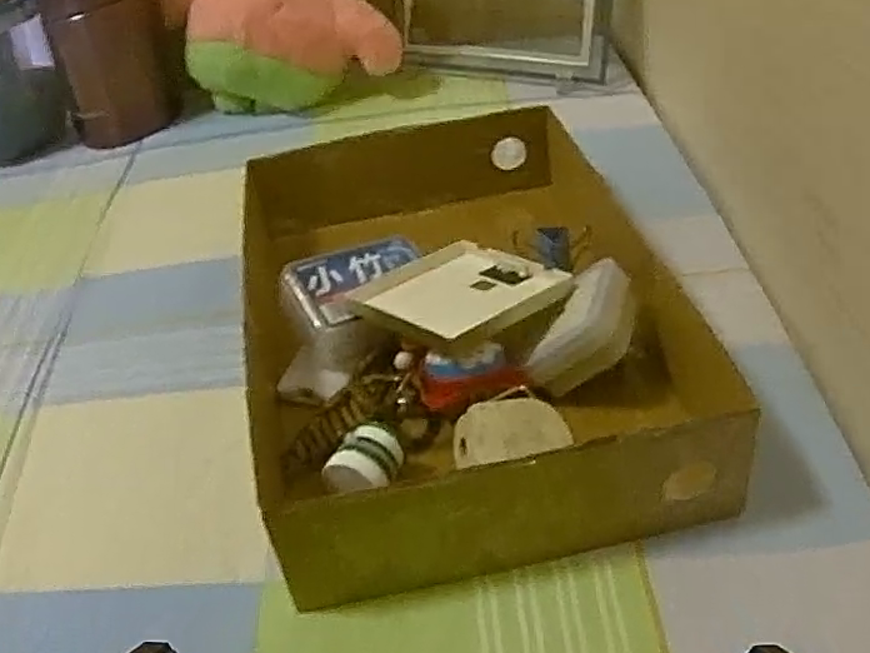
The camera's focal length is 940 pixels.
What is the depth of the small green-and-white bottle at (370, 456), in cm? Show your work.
Actual span ~ 3.8 cm
Edges: (324, 464), (403, 451)
Span in the image = sqrt((403 - 324)**2 + (464 - 451)**2) = 80 px
Distance = focal length * actual span / span in the image = 940 * 3.8 / 80 = 44.6 cm
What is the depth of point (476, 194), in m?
0.65
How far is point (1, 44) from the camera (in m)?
0.76
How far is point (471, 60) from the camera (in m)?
0.81
